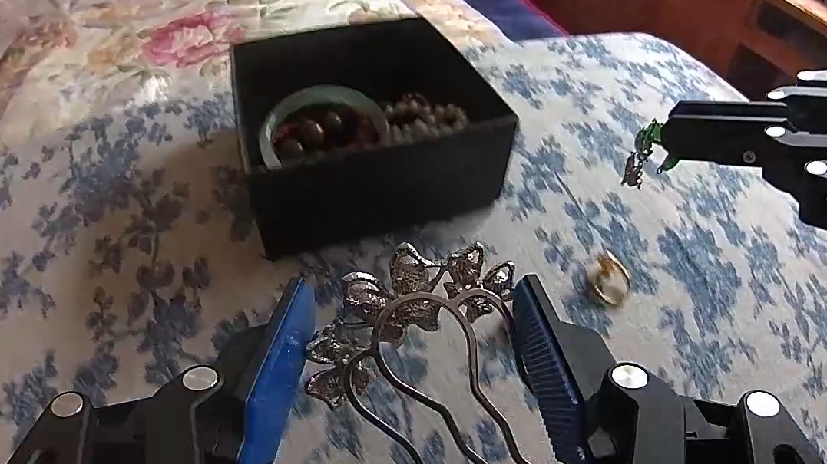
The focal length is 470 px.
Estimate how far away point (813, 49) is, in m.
0.870
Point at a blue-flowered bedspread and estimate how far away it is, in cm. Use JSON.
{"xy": [686, 284], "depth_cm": 21.6}
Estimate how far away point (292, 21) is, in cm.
111.1
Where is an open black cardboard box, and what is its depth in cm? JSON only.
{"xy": [386, 184], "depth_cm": 21.3}
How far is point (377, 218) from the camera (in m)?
0.227
